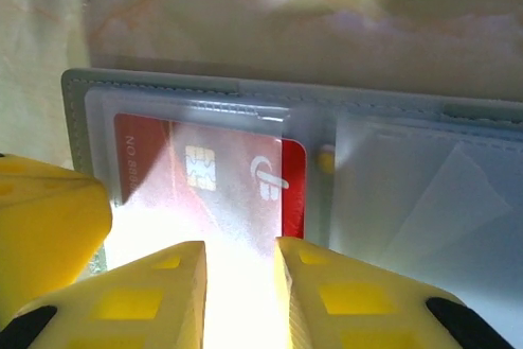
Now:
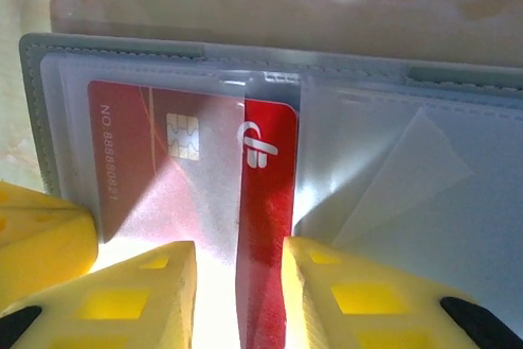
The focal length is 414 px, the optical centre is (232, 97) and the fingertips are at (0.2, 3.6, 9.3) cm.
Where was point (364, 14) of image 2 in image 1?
[417, 50]
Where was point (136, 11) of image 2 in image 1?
[182, 40]
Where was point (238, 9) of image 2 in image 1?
[287, 42]
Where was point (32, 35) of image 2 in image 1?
[72, 70]
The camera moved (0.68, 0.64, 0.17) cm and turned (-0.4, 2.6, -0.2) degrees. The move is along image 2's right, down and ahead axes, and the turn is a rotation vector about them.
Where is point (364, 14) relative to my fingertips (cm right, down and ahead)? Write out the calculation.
Same point in image 1: (417, 50)
Lens distortion: small
Without the rotation = (417, 50) rotated by (0.4, -2.6, 0.2) degrees = (395, 49)
Parallax in y = 49 - 14 = 35 px
Pixels from centre = 49 - 97 = -48 px
Depth = (focal length × move down - pixels from centre × move ahead) / parallax = (414 × 0.64 - (-48) × 0.17) / 35 = (264.96 - (-8.16)) / 35 = 273.12 / 35 = 7.8 cm
Right of the camera = (x - centre x) × depth / focal length = (364 - 232) × 7.8 / 414 = 2.5 cm
Down from the camera = (y - centre y) × depth / focal length = (14 - 97) × 7.8 / 414 = -1.6 cm
From the fingertips = (right, down, depth) - fingertips = (2.5, -1.6, 7.8) - (0.2, 3.6, 9.3) = (2.3, -5.2, -1.5) cm
Between the fingers? no
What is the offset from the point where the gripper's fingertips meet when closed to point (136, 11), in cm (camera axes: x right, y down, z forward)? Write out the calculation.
Same point in image 1: (182, 40)
Lens distortion: small
Without the rotation = (182, 40) rotated by (0.4, -2.6, 0.2) degrees = (163, 36)
Parallax in x = 163 - 136 = 27 px
Pixels from centre = 163 - 232 = -69 px
Depth = (focal length × move right - pixels from centre × move ahead) / parallax = (414 × 0.68 - (-69) × 0.17) / 27 = (281.52 - (-11.73)) / 27 = 293.25 / 27 = 10.9 cm
Right of the camera = (x - centre x) × depth / focal length = (136 - 232) × 10.9 / 414 = -2.5 cm
Down from the camera = (y - centre y) × depth / focal length = (11 - 97) × 10.9 / 414 = -2.3 cm
From the fingertips = (right, down, depth) - fingertips = (-2.5, -2.3, 10.9) - (0.2, 3.6, 9.3) = (-2.7, -5.9, 1.6) cm
Between the fingers? no
